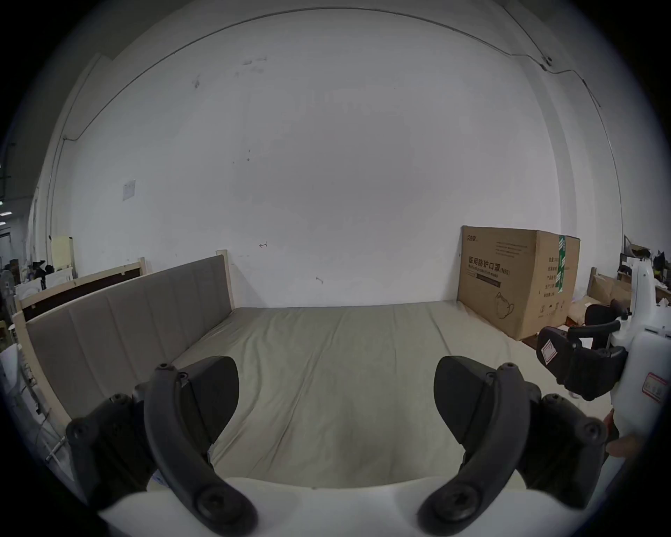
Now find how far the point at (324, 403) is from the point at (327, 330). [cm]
43.2cm
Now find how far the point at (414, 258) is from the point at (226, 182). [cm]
125.6cm
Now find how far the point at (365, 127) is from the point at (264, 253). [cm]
96.9cm
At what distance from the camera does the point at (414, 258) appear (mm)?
1131mm
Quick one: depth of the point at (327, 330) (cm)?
88.7cm
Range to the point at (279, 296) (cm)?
119.1cm
